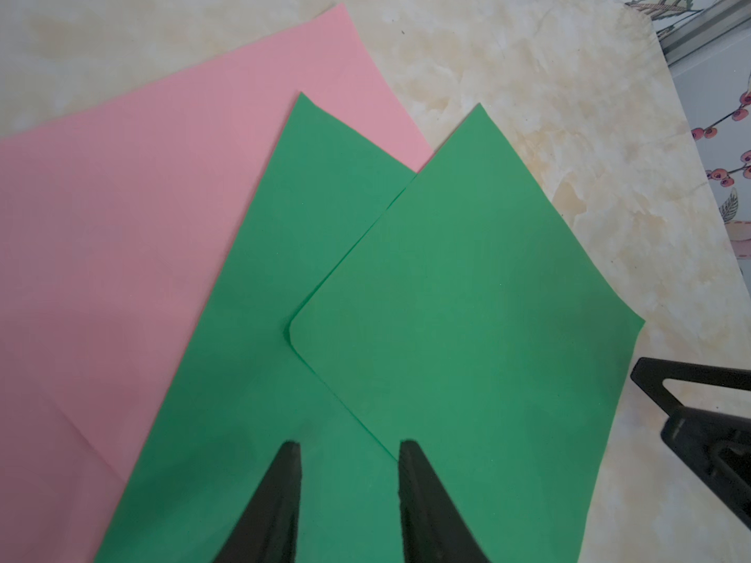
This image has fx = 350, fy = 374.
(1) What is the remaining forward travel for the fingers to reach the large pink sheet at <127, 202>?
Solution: Close to 55 mm.
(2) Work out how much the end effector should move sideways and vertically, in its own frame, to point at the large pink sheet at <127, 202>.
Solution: Go 78 mm to the left and 51 mm up.
